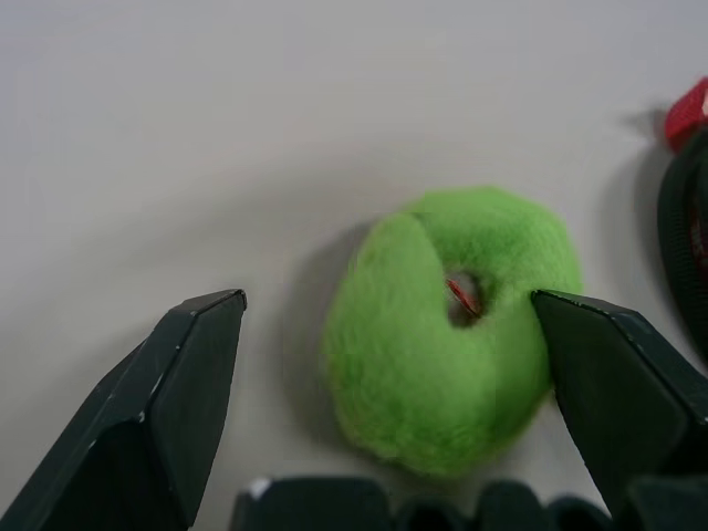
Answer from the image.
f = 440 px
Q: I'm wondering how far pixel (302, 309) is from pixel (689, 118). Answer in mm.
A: 149 mm
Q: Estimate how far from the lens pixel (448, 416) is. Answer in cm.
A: 8.1 cm
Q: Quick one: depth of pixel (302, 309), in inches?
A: 4.4 in
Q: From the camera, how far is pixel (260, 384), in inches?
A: 4.0 in
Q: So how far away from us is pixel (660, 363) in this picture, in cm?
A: 6.5 cm
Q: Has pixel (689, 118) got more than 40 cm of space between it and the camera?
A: nope
